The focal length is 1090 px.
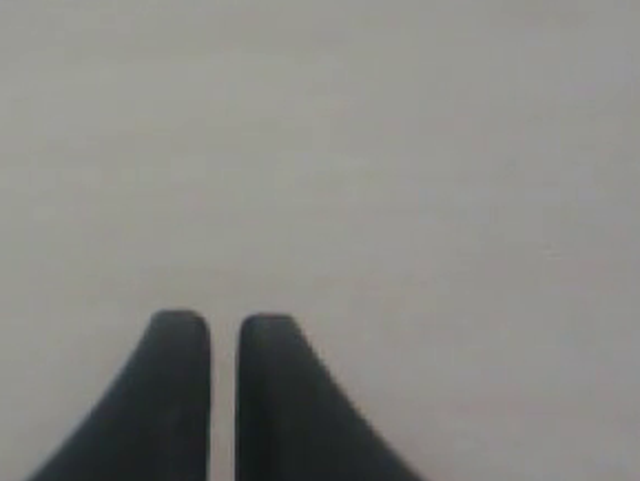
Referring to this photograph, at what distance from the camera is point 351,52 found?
574 mm

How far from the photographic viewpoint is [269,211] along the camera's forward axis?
18.36 inches

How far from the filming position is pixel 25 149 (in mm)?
526

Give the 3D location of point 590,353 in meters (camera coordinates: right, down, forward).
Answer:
(0.091, 0.037, 0.383)

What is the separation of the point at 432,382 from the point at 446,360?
12 mm

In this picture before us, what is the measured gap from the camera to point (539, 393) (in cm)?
37.1

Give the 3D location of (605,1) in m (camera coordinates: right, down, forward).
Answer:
(0.153, -0.129, 0.591)

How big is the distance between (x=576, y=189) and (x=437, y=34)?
0.156 m

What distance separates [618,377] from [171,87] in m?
0.286

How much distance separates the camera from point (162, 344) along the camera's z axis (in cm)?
11.0

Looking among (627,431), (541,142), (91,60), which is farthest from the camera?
(91,60)

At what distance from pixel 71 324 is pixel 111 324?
0.016 m

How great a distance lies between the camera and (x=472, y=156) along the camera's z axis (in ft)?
1.592

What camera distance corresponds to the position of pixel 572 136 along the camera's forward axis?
1.610 ft

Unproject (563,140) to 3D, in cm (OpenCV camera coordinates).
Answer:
(10.7, -4.4, 48.8)

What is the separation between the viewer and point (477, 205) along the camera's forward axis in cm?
45.5

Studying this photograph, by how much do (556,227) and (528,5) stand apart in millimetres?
201

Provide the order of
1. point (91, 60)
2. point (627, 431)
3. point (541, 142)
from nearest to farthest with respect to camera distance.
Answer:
1. point (627, 431)
2. point (541, 142)
3. point (91, 60)

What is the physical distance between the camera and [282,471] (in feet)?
0.279

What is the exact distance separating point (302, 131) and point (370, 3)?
0.463 ft

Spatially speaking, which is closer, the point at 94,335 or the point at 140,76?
the point at 94,335

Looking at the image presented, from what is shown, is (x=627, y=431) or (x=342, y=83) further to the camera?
(x=342, y=83)

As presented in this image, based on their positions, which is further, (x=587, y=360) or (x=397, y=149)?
(x=397, y=149)
